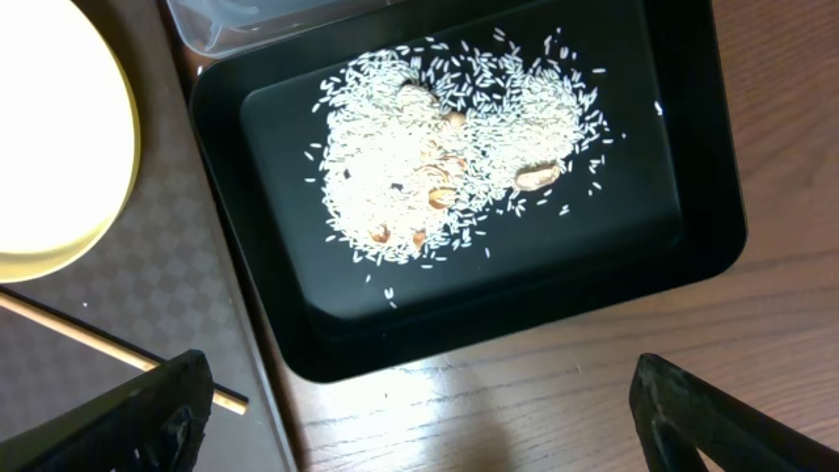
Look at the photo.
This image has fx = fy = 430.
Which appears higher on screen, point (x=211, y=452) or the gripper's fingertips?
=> the gripper's fingertips
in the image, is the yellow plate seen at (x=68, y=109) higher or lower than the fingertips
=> higher
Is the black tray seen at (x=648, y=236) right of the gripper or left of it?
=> right
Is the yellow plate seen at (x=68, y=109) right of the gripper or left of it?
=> left
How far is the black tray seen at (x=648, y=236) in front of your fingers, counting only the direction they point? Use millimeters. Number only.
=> 177
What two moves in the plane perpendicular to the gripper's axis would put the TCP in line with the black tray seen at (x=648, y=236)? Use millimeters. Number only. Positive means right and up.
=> (149, -44)
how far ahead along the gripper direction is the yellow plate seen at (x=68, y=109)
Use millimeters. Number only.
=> 189
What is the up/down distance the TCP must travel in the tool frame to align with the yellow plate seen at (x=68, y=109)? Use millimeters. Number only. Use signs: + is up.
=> 34
